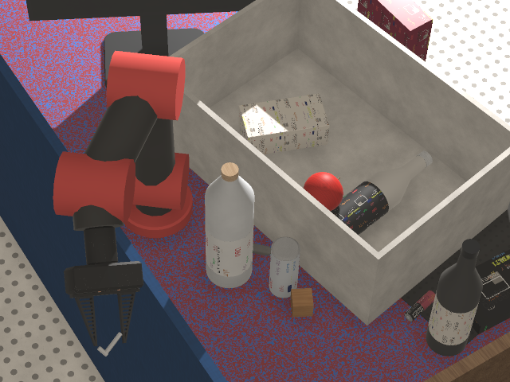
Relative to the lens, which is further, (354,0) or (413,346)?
(354,0)

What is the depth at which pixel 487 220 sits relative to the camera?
2560mm

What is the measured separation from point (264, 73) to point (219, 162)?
348mm

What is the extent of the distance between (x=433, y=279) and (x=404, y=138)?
34.5cm

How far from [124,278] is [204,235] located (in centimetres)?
37.6

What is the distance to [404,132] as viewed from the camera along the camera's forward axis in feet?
8.917

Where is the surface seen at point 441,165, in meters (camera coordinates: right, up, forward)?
(0.377, 0.053, 2.668)

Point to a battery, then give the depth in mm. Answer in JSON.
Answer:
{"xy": [420, 306], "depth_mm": 2444}

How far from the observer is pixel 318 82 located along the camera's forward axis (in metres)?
2.796

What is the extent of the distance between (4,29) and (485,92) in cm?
142.8

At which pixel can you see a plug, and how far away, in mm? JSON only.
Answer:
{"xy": [261, 249], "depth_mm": 2524}

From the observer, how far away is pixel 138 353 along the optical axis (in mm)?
2641

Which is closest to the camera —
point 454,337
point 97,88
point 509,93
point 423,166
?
point 454,337

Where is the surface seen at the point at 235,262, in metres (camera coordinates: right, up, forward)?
(-0.036, -0.131, 2.418)

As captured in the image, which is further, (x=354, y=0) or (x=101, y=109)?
(x=354, y=0)

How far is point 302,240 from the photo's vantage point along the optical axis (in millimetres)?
2449

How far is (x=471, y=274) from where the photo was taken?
7.319 ft

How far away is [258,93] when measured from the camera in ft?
9.101

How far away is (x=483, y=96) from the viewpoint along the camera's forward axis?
143.80 inches
